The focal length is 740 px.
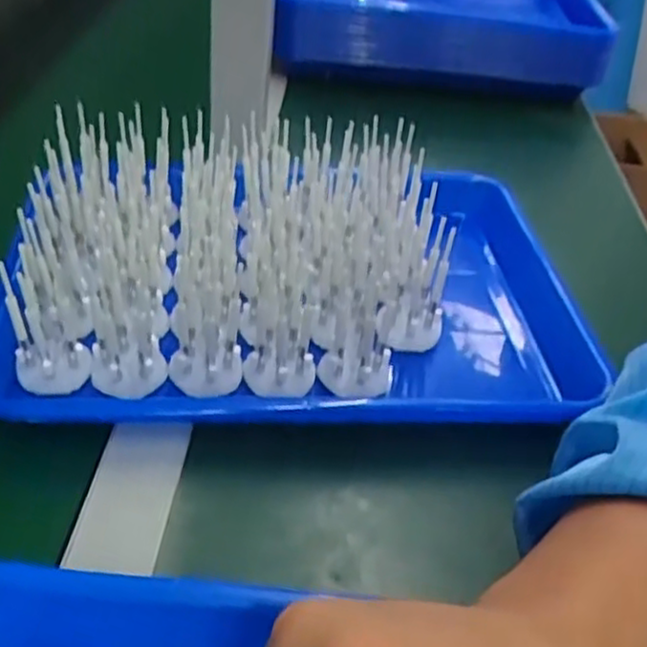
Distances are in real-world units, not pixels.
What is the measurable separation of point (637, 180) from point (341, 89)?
65.2cm

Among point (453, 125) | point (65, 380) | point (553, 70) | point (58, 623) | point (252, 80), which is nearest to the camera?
point (58, 623)

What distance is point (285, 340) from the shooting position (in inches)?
15.62

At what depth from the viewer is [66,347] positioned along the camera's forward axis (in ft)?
1.232

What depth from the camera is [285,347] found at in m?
0.398

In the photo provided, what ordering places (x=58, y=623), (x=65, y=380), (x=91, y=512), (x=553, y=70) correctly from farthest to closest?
(x=553, y=70)
(x=65, y=380)
(x=91, y=512)
(x=58, y=623)

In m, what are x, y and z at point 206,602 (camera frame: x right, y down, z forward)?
(-0.044, 0.105, 0.268)

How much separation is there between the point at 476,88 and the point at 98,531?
1.931 feet

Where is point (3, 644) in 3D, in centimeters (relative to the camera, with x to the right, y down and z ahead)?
(-11.8, 11.8, 25.6)

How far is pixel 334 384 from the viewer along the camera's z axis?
1.291 feet

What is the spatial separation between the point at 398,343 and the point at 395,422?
0.067m

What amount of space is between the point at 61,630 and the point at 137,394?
138 mm

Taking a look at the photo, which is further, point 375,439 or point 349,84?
point 349,84

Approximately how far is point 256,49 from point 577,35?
1.037 feet

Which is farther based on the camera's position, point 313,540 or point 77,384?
point 77,384

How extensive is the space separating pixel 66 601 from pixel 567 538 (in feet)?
0.604

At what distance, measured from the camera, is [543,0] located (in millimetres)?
861

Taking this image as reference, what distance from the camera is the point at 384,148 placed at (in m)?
0.485

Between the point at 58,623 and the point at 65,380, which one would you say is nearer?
the point at 58,623

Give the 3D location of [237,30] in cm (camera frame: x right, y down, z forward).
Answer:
(-6.1, -20.3, 53.0)

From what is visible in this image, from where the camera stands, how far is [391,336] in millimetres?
432

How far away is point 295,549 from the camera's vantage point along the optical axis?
1.073 feet

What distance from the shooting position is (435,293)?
421 millimetres
